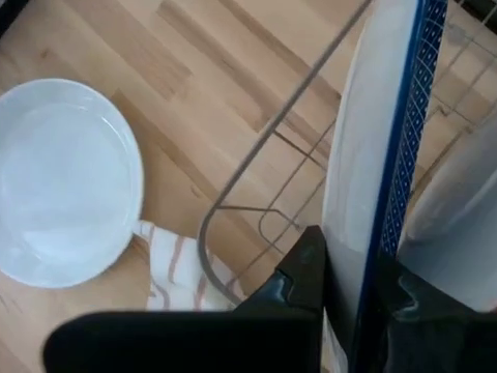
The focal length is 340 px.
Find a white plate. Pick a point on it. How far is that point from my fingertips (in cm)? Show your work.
Where the fingertips would meet: at (331, 243), depth ≈ 10.9 cm
White plate: at (56, 166), depth ≈ 39.9 cm
Ahead = object depth - fingertip depth = 39.9 - 10.9 = 29.0 cm
Right of the fingertips ≈ -30.2 cm
Down from the fingertips ≈ -4.2 cm
Distance = sqrt(ahead^2 + right^2 + down^2) = sqrt(29.0^2 + (-30.2)^2 + (-4.2)^2) = 42.1 cm
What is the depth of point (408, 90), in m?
0.071
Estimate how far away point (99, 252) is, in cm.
39.1
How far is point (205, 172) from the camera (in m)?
0.370
